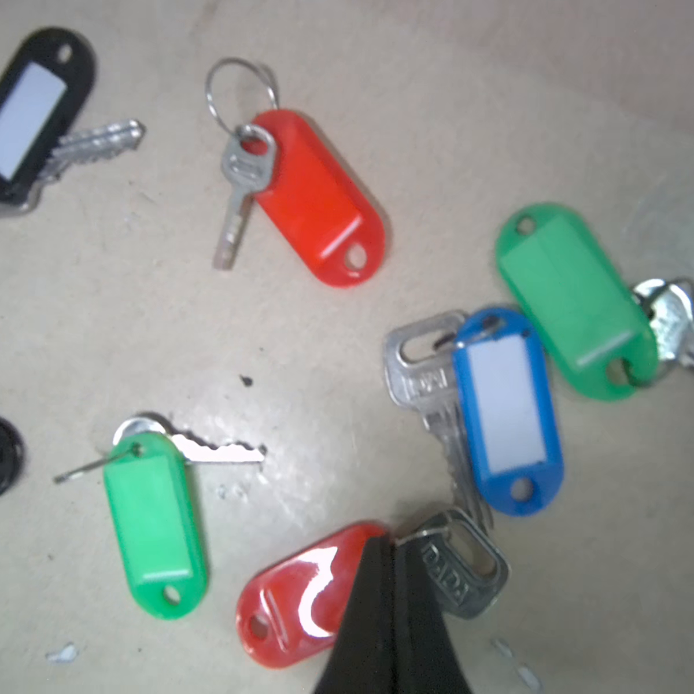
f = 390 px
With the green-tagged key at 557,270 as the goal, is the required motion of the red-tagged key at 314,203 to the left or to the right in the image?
right

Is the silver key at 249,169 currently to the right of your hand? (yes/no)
no

